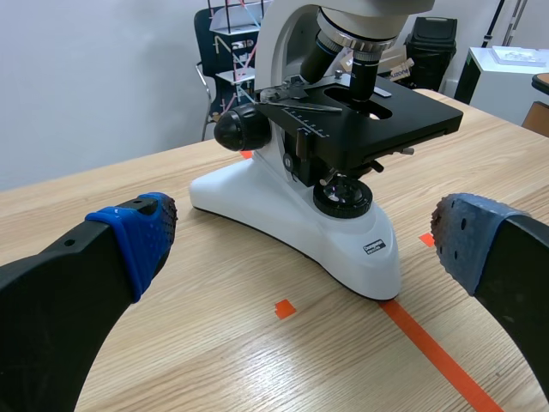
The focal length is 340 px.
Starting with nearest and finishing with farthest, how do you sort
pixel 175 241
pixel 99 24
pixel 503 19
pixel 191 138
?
pixel 175 241
pixel 99 24
pixel 191 138
pixel 503 19

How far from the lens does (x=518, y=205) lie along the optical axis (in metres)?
0.486

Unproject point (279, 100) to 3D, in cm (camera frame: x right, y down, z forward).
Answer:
(0.2, -9.9, 30.1)

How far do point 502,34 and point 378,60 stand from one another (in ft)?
9.258

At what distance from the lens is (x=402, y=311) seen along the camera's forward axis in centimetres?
35.1

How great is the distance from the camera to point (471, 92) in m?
2.027

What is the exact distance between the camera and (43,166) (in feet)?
4.436

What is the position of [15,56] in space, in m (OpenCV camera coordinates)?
(-0.908, -0.540, 1.157)

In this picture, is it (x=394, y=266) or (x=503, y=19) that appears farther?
(x=503, y=19)

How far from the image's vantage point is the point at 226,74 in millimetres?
1327

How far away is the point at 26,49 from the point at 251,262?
4.259ft

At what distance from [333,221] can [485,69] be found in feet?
6.757

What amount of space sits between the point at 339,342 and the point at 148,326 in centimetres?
19.0

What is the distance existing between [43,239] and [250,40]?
120.2cm

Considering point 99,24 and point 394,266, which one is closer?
point 394,266

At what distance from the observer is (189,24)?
1441mm

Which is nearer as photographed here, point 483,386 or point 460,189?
point 483,386

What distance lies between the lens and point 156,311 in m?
0.351

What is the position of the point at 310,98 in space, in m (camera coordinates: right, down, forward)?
(0.031, -0.104, 0.308)

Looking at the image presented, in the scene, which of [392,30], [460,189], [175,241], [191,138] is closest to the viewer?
[392,30]

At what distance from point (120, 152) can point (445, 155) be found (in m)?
1.352

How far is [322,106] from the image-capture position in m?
0.290

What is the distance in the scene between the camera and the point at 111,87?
1.362 metres
